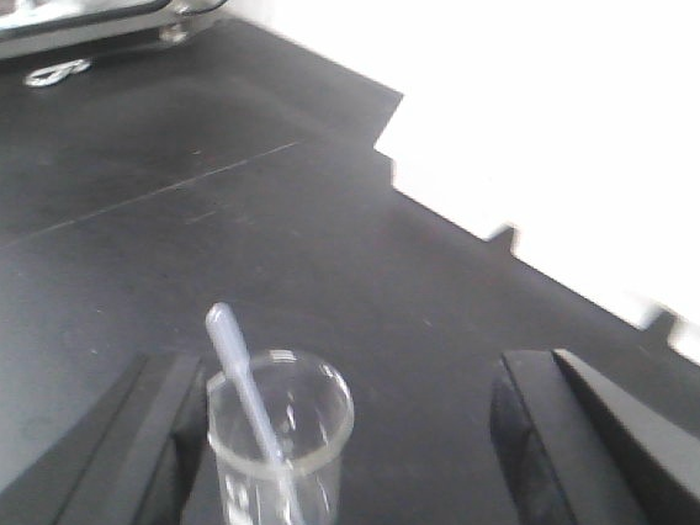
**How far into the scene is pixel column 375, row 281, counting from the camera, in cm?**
Maybe 54.3 cm.

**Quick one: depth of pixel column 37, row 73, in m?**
Estimated at 0.810 m.

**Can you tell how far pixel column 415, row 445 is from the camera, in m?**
Pixel column 415, row 445 sits about 0.397 m away.

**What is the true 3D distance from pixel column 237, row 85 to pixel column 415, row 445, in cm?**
Best guess: 63.1 cm.

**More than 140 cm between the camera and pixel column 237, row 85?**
Nope

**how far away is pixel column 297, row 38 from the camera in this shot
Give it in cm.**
Maybe 102.9 cm.

